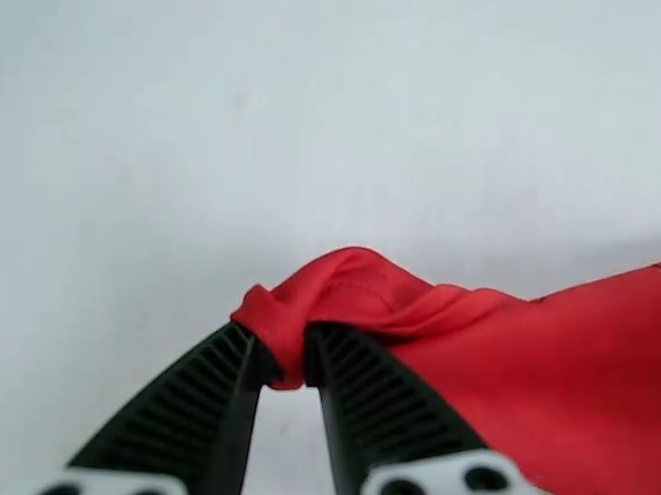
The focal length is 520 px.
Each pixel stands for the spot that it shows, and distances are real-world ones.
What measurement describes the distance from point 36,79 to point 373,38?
0.698 feet

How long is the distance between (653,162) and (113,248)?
26.1 cm

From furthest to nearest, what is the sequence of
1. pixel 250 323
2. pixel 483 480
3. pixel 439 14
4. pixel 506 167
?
pixel 439 14, pixel 506 167, pixel 250 323, pixel 483 480

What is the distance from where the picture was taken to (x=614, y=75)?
0.853 feet

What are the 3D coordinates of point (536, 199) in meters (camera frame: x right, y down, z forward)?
(0.094, -0.022, 0.239)

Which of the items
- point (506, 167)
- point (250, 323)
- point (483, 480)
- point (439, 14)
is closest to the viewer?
point (483, 480)

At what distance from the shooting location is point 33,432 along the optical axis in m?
0.231

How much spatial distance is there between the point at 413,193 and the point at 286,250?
67mm

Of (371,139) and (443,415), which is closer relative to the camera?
(443,415)

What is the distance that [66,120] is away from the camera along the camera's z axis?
0.305m

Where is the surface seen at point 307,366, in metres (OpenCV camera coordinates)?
(-0.006, 0.029, 0.128)

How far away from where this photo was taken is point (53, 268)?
26.5cm

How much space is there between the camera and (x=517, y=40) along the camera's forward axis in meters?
0.277

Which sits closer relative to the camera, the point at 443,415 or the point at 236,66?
the point at 443,415

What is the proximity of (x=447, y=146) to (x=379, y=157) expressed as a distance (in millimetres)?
34

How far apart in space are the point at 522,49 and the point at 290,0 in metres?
0.140

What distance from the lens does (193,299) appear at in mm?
245

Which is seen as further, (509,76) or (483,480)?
(509,76)

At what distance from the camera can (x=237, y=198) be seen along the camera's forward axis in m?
0.264

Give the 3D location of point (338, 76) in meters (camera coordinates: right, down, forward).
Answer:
(0.004, -0.095, 0.287)

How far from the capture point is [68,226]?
27.4 centimetres

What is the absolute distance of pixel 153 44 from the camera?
0.319 metres

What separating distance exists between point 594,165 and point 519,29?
0.297 ft
